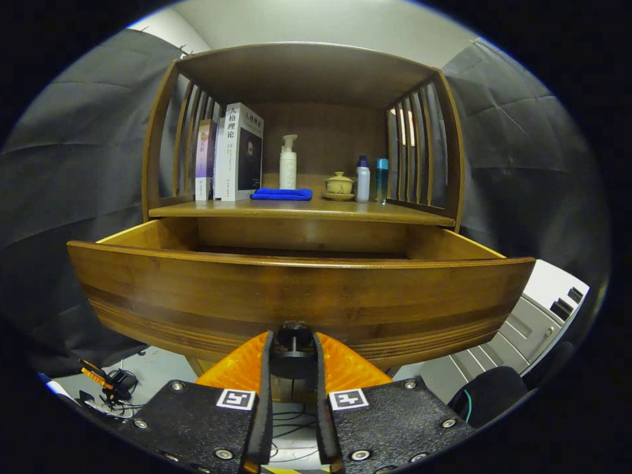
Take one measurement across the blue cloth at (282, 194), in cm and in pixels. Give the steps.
Physical size ~ 14.0 cm
Edge pixels: (253, 194), (312, 194)
Size in the image = 312 - 253 = 59 px
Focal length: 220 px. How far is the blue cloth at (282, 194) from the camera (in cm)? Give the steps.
Depth = focal length * physical size / size in the image = 220 * 14.0 / 59 = 52.2 cm
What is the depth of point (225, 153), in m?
0.41
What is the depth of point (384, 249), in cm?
48.0
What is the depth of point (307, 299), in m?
0.15
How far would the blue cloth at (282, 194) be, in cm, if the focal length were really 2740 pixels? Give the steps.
Depth = focal length * physical size / size in the image = 2740 * 14.0 / 59 = 650.2 cm
